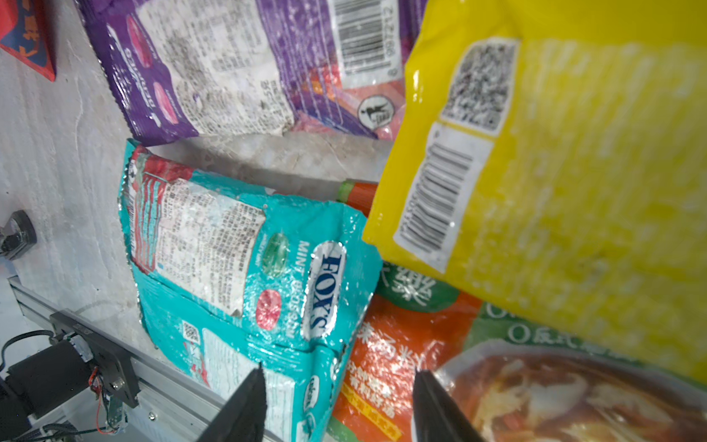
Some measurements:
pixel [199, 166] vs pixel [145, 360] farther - Pixel [145, 360]
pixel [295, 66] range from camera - 9 cm
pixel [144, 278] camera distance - 15 cm
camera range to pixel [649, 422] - 8 cm
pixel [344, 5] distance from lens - 8 cm
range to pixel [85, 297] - 31 cm
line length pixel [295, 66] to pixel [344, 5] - 2 cm
